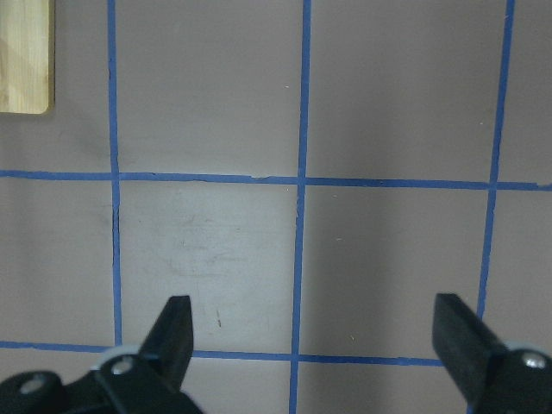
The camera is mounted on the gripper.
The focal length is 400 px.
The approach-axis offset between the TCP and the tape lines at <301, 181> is 36.2 cm.
